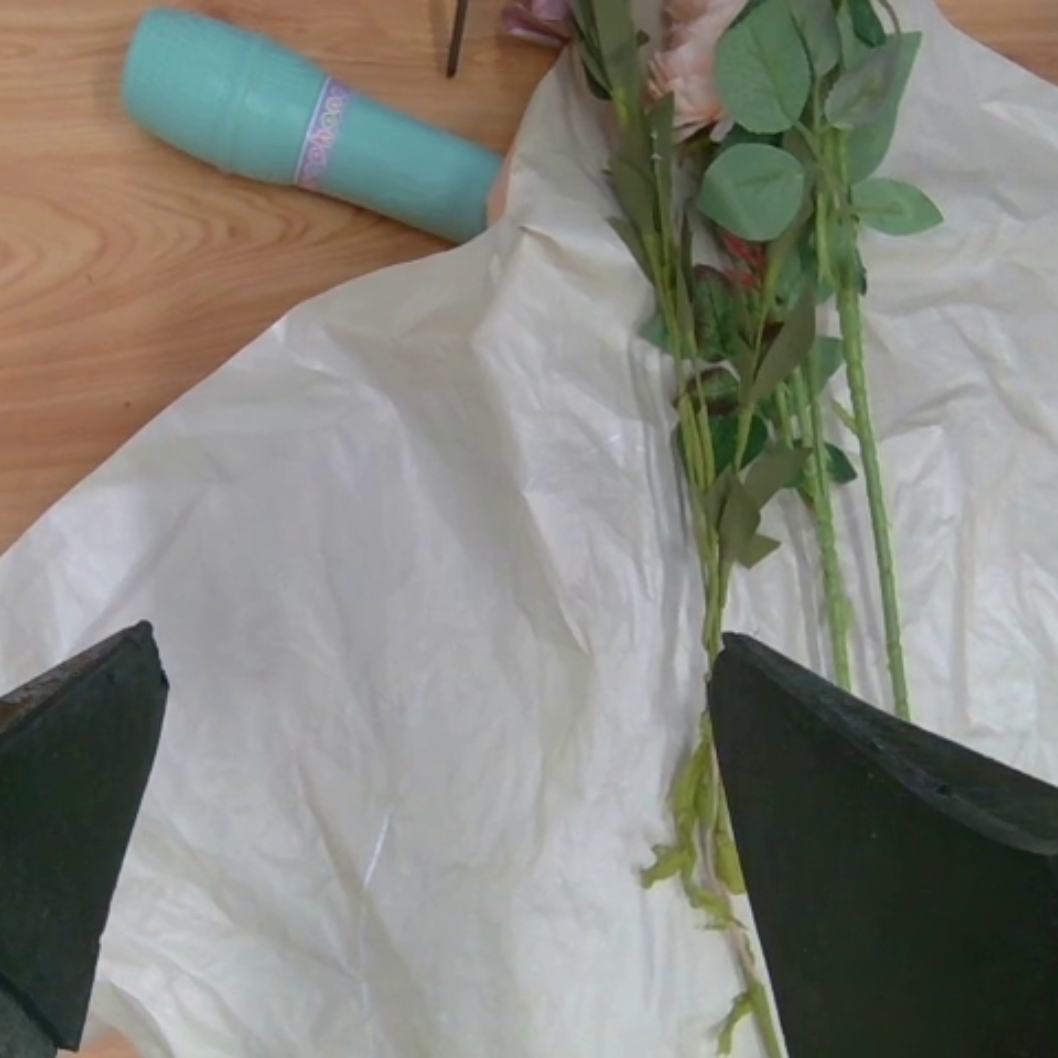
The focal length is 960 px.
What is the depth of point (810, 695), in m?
0.115
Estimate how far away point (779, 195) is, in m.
0.315
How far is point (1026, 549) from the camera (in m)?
0.383
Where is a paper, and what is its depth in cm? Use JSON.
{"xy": [378, 527], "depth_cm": 29.2}
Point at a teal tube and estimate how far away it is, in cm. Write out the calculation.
Location: (236, 100)
Edge pixels: (283, 183), (334, 80)
Size in pixels = √((334 - 283)² + (183 - 80)²) = 115 px
Actual size ≈ 3.7 cm
Depth = focal length · actual size / size in pixels = 960 · 3.7 / 115 = 30.9 cm
